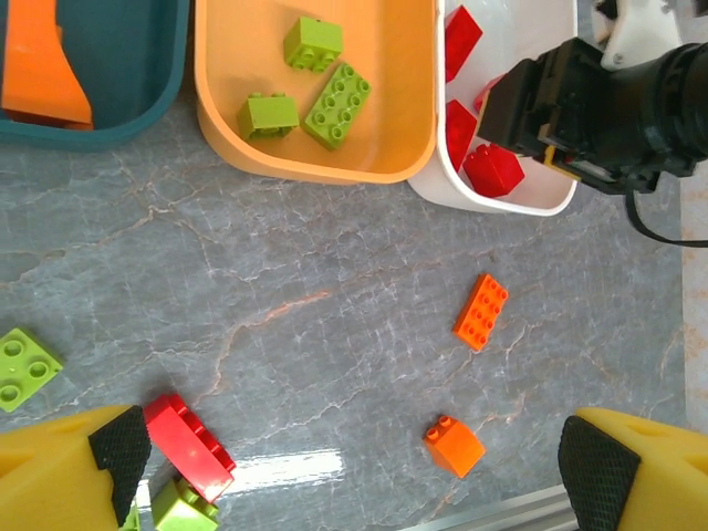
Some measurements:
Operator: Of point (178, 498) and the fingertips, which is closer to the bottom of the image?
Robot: point (178, 498)
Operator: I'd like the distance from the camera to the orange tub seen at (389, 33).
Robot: 0.351 m
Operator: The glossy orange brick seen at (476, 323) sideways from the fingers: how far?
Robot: right by 0.109 m
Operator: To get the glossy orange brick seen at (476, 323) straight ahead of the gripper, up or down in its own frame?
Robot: down
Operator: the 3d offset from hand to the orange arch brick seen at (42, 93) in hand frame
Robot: left by 0.160 m / up by 0.056 m / forward by 0.165 m
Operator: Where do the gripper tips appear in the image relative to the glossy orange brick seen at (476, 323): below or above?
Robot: below
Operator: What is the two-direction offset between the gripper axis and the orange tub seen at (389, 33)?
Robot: right by 0.027 m / up by 0.089 m
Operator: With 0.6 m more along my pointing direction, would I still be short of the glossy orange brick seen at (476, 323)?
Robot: no
